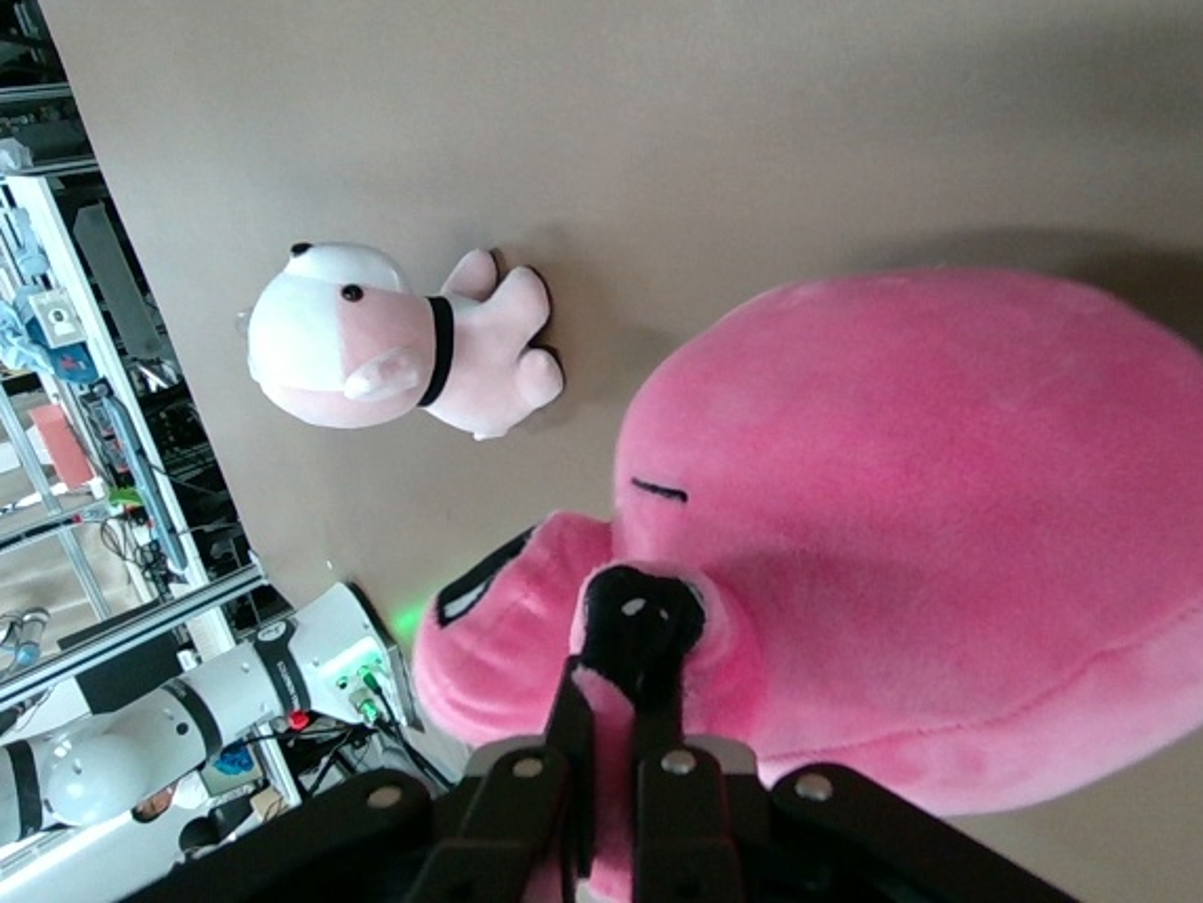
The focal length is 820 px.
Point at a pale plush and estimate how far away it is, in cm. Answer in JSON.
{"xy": [389, 341], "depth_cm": 46.5}
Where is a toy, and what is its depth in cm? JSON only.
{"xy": [987, 526], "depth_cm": 18.3}
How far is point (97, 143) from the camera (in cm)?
137.9
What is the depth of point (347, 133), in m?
0.669
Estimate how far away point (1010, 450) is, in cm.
18.8
